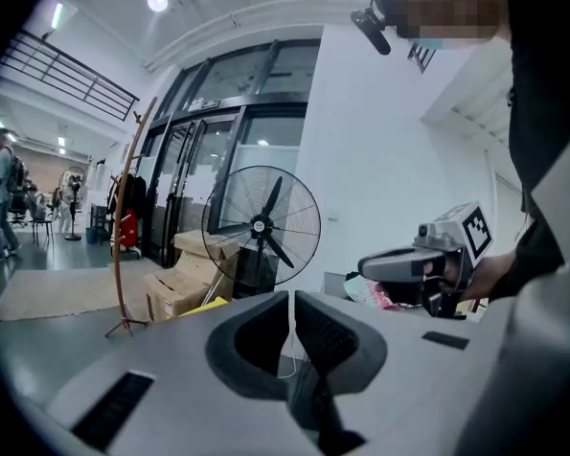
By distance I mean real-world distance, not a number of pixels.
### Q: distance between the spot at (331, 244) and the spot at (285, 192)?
Looks like 55.7 centimeters.

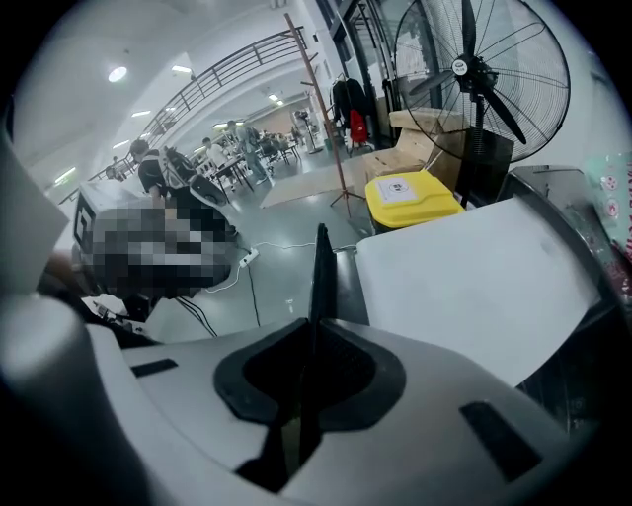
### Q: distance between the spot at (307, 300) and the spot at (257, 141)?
Looks like 371.8 centimeters.

